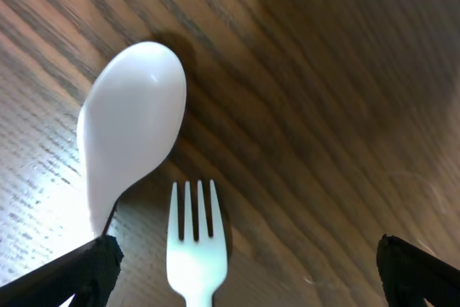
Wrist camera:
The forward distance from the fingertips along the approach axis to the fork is 1.9cm.
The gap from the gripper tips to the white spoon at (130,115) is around 6.3cm.
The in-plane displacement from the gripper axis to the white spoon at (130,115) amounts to 4.1cm left and 4.1cm up.
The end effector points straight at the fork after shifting 2.2cm left and 2.3cm down.
